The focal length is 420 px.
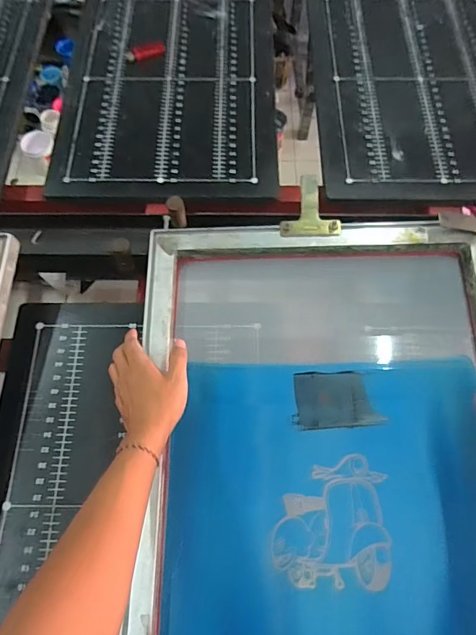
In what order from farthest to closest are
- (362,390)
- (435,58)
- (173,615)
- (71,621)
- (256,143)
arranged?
1. (435,58)
2. (256,143)
3. (362,390)
4. (173,615)
5. (71,621)

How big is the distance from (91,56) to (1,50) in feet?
0.577

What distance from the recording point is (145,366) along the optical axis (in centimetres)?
48.1

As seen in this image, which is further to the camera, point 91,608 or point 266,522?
point 266,522

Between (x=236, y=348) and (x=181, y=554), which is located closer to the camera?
(x=181, y=554)

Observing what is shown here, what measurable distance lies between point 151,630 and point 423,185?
76.1cm

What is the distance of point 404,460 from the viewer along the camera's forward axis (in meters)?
0.492

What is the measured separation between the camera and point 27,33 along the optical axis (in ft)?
2.876

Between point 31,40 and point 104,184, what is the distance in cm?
39.5

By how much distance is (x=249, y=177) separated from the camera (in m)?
0.736

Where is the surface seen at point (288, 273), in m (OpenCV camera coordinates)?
(0.074, -0.061, 0.629)

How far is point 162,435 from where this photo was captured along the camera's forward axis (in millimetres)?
434

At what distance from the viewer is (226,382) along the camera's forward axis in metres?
0.529

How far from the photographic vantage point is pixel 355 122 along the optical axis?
31.18 inches

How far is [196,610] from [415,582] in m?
0.248

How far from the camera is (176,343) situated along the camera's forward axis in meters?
0.510

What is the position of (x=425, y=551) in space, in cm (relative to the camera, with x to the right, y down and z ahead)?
(21.3, 26.7, 45.1)

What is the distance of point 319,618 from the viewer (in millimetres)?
422

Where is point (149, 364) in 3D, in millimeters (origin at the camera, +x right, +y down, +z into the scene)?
(-104, 58, 483)

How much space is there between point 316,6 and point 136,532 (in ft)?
3.400

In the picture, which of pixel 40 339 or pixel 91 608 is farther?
pixel 40 339

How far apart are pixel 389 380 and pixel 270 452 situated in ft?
0.580

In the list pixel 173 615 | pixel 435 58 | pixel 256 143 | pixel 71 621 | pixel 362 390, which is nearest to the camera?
pixel 71 621
